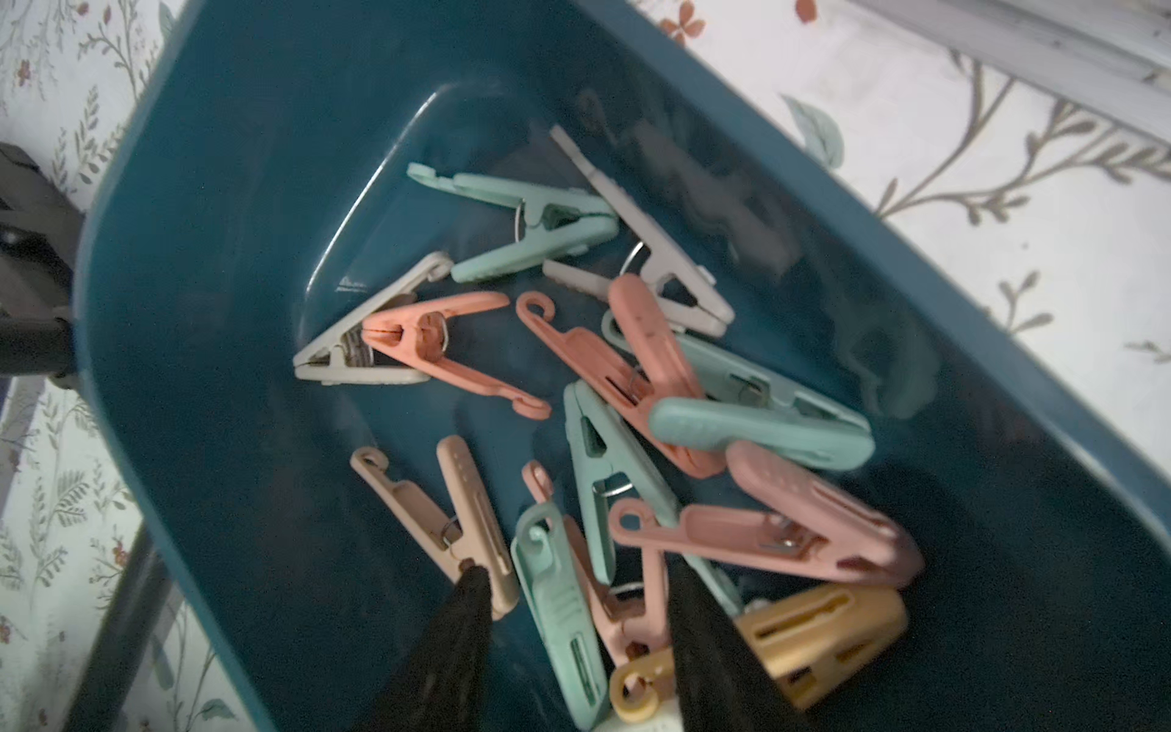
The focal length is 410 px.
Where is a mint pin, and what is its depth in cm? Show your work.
Position in the image: (557, 615)
Opposite edges: (536, 624), (589, 609)
Apparent size = √((589 − 536)² + (624 − 609)²) = 55 px
Actual size ≈ 1.7 cm
Depth = focal length × actual size ÷ apparent size = 410 × 1.7 ÷ 55 = 12.7 cm
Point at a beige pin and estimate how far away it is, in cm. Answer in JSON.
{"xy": [473, 506], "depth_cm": 14.0}
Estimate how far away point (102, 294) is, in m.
0.120
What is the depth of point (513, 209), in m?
0.144
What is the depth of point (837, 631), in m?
0.103
